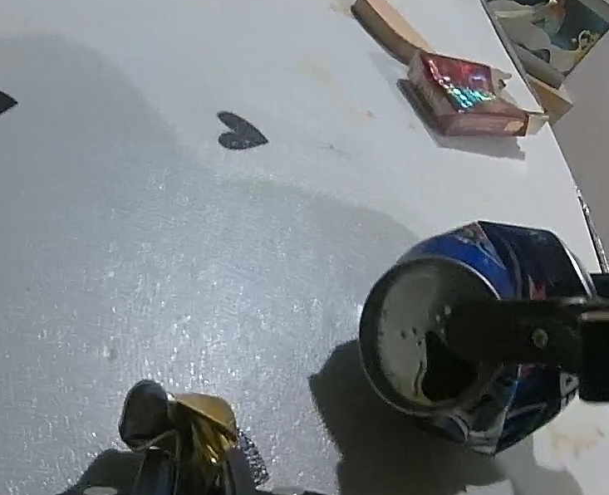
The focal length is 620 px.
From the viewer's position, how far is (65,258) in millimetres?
206

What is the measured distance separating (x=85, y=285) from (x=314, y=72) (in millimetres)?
208

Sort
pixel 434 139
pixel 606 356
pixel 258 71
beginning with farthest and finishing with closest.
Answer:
pixel 434 139, pixel 258 71, pixel 606 356

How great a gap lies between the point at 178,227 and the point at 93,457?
10.0cm

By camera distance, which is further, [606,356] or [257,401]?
[257,401]

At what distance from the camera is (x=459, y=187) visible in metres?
0.348

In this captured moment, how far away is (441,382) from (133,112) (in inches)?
6.90

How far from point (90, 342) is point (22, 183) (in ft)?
0.238

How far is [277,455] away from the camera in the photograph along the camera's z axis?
197mm

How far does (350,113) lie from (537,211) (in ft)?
0.448

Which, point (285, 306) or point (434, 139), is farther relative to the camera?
point (434, 139)

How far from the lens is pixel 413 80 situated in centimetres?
39.1

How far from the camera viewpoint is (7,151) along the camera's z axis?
0.223m

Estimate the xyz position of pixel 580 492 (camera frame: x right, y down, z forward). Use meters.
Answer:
(0.132, 0.107, 0.251)

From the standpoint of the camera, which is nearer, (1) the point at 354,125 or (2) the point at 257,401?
(2) the point at 257,401

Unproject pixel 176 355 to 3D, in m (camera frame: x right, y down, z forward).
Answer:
(-0.043, 0.036, 0.203)

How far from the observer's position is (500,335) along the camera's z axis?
0.164 m

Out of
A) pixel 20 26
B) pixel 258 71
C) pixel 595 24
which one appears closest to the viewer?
pixel 20 26

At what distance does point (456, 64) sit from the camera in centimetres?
39.4

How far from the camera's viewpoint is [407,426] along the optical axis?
0.229 m

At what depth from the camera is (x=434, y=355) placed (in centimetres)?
20.2

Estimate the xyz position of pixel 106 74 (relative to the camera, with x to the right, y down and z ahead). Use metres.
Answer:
(-0.091, -0.085, 0.277)

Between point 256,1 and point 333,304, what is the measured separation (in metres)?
0.234
